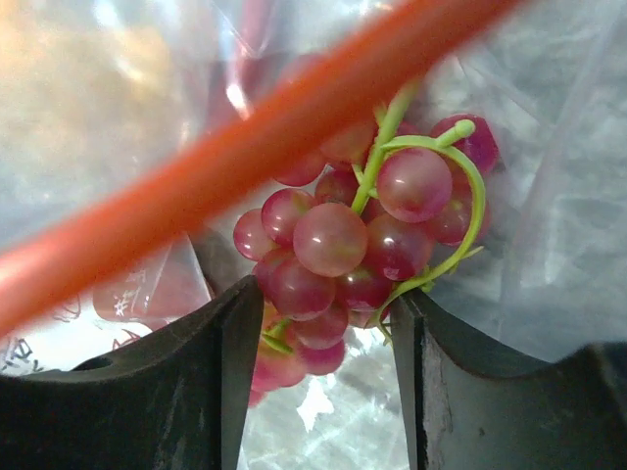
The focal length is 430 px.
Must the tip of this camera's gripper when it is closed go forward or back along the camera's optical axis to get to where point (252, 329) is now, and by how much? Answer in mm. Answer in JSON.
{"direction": "back", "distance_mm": 21}

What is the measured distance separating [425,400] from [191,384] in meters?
0.04

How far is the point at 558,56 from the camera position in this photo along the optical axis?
0.10 meters

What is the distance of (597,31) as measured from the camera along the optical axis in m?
0.09

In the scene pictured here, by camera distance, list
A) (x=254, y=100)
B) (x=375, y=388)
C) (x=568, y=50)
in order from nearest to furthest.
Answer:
1. (x=568, y=50)
2. (x=254, y=100)
3. (x=375, y=388)

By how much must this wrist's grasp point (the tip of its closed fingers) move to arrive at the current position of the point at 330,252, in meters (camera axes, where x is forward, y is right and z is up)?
(-0.040, -0.001, 0.014)

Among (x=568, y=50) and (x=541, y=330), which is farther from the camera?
(x=541, y=330)

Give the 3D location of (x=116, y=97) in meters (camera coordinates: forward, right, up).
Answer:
(0.199, -0.090, 0.063)

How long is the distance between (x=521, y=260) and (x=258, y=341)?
0.278ft

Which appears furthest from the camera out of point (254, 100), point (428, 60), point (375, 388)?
point (375, 388)

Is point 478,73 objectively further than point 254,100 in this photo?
No

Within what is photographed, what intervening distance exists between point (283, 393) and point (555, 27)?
195mm

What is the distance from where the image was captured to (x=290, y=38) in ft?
0.46

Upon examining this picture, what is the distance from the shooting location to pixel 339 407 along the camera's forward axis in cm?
19.7

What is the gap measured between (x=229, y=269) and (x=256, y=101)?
0.282 feet

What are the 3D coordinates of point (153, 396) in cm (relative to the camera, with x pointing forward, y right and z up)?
(6.5, -2.4, -2.4)

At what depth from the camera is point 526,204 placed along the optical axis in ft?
0.37

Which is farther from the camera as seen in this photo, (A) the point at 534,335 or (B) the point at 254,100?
(B) the point at 254,100

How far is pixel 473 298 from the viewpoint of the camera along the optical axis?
13.4 centimetres

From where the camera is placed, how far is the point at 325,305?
0.12m

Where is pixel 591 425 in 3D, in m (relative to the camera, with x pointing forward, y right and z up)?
(0.033, 0.023, -0.016)

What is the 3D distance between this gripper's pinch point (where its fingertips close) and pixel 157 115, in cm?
10.8

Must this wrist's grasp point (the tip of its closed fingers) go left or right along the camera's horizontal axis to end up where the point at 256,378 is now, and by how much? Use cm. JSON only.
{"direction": "left", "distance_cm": 2.4}

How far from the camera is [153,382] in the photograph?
2.59 inches

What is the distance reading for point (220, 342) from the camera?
98 millimetres

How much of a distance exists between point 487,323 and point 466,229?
1.47 inches

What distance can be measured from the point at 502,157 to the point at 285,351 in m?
0.09
